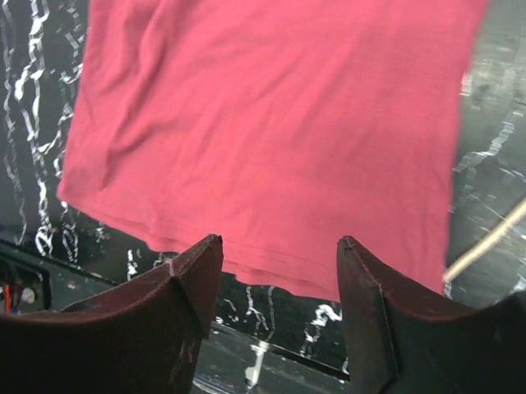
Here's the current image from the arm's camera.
Is the salmon-red cloth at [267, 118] positioned to the left or right of the gripper in this frame? -> left
How far ahead of your fingertips is the salmon-red cloth, counting only the way the gripper faces (centimeters)? Number only. -> 14.0
